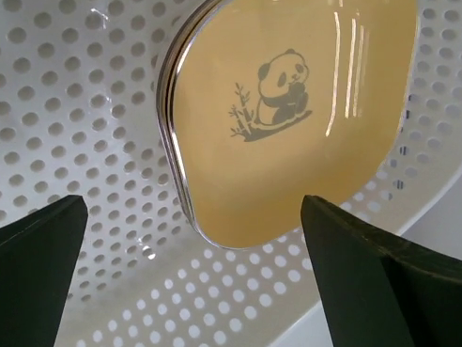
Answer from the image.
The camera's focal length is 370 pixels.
how far is the top yellow plate at column 294, row 105 in front of gripper along the direction its pointing
Roughly is fine.
Answer:
3 inches in the pointing direction.
With a tolerance of 1 inch, is the gripper pointed at the top yellow plate at column 294, row 105?
Answer:
no
What's the horizontal offset of the bin at column 17, row 101 from the tool tip in this view? Roughly is fine.
Answer:
It comes to 3 inches left.
